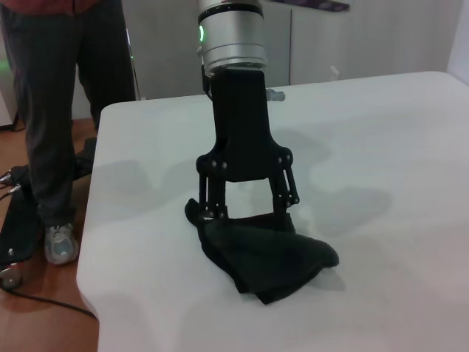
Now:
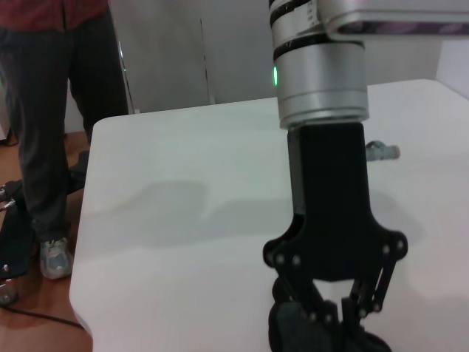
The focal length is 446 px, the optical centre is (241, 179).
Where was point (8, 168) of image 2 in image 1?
[14, 154]
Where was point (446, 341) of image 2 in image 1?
[453, 331]
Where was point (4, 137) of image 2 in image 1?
[10, 123]
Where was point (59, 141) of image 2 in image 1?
[66, 127]
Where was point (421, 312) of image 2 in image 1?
[428, 302]
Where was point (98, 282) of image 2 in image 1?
[104, 264]
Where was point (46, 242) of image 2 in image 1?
[52, 228]
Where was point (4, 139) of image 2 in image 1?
[10, 124]
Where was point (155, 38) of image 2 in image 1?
[164, 25]
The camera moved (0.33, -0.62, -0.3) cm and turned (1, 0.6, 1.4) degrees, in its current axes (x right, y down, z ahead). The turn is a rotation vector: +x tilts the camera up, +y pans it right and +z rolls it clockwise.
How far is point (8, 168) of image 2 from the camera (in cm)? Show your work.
Same point in image 1: (14, 154)
Lens distortion: small
Corrected for the turn = (14, 154) rotated by (-1, -0.6, -1.4) degrees = (8, 167)
Disparity in y = 167 - 168 = -1 px, too small to triangulate
Depth ≈ 187.7 cm
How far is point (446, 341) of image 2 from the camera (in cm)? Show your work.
Same point in image 1: (453, 331)
Lens distortion: small
Corrected for the turn = (453, 331) rotated by (-1, -0.6, -1.4) degrees = (452, 334)
Disparity in y = 334 - 341 = -7 px, too small to triangulate
Depth ≈ 34.6 cm
